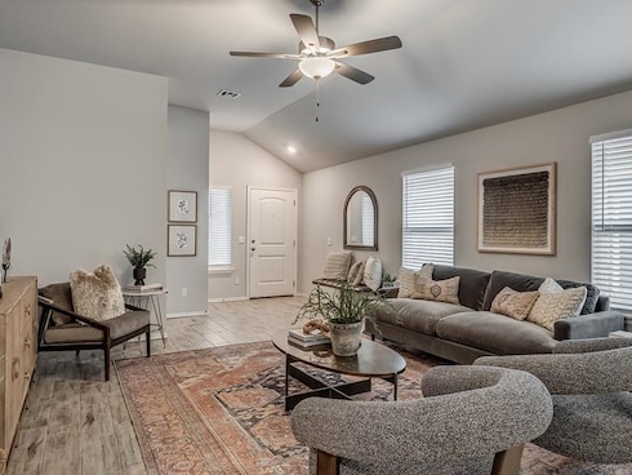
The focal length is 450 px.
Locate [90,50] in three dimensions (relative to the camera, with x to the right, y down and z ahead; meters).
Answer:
(-2.23, -1.86, 4.53)

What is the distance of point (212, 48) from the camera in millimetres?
4387

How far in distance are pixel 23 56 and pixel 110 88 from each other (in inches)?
31.8

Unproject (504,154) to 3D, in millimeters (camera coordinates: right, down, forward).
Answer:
(2110, -927, 4904)

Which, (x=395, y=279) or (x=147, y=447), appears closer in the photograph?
(x=147, y=447)

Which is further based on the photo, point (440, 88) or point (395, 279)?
point (395, 279)

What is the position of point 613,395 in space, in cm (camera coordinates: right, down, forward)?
(144, 76, 215)

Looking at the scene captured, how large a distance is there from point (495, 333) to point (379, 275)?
307 centimetres

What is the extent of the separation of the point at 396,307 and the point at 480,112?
2322 millimetres

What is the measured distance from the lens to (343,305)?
301 centimetres

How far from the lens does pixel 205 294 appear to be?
6843 millimetres

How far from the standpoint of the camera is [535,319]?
3.83 metres

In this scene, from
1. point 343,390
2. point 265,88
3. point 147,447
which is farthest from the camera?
point 265,88

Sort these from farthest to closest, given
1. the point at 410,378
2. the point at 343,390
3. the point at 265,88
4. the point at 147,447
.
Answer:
1. the point at 265,88
2. the point at 410,378
3. the point at 343,390
4. the point at 147,447

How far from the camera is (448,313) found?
4.43 metres

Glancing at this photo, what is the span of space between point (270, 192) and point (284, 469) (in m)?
6.48

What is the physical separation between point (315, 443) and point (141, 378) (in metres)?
3.05

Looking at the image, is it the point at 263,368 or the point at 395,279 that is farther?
the point at 395,279

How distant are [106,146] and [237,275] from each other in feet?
12.3

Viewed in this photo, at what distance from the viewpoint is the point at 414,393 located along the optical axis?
143 inches

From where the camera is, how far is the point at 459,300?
4.89 metres

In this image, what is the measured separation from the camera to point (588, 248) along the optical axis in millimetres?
4061

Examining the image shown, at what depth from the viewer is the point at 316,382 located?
3348 mm
